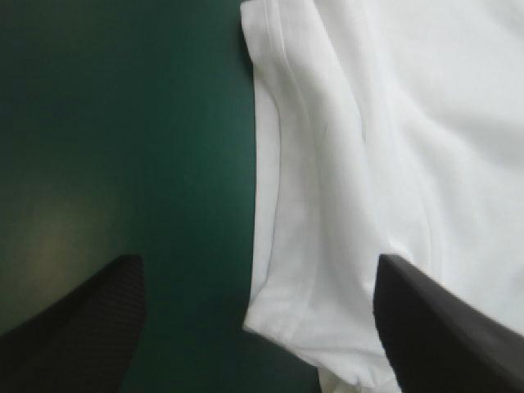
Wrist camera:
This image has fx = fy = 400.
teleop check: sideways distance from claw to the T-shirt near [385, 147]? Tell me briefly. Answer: Close to 6.2 cm right.
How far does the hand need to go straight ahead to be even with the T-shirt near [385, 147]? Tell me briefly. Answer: 9.1 cm more.
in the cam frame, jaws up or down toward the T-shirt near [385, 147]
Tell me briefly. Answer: Up.
